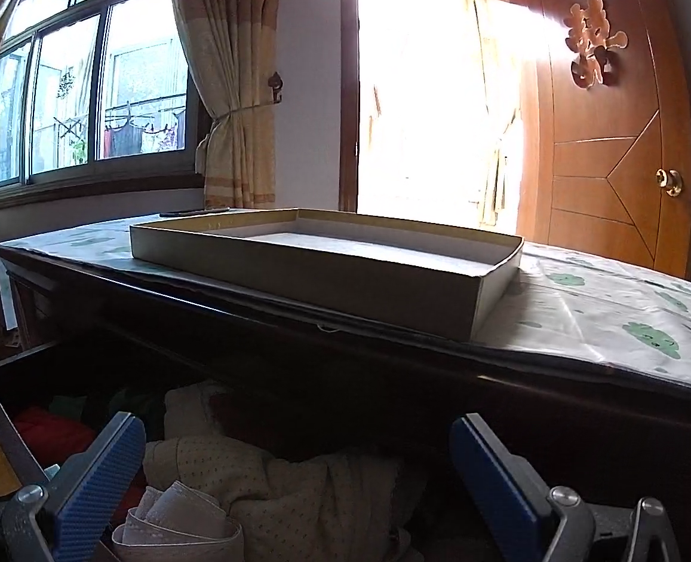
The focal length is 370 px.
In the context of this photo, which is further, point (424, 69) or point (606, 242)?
point (424, 69)

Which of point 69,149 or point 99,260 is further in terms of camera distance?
point 69,149

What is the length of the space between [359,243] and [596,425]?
313mm

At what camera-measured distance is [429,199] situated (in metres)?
2.801

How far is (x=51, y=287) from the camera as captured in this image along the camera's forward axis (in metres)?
0.300

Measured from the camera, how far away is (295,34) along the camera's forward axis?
112.2 cm

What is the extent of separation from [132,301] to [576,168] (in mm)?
1235

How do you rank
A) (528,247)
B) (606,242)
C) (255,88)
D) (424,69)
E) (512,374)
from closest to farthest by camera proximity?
(512,374)
(528,247)
(606,242)
(255,88)
(424,69)

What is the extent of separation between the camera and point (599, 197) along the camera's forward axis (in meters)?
0.871

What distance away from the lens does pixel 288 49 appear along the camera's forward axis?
113.7 centimetres

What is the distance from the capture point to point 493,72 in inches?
97.84

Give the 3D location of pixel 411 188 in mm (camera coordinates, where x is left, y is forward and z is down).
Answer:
(-523, 2784, -721)

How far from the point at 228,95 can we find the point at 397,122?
6.025 feet

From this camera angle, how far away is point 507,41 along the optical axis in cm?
238.7

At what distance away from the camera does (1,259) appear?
1.361ft

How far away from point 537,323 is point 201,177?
1.275 meters

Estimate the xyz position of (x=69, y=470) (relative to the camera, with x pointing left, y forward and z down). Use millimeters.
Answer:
(64, 60, 44)

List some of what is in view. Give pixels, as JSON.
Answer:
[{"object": "cream dotted underwear", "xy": [293, 502]}, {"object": "curtained window", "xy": [96, 95]}]
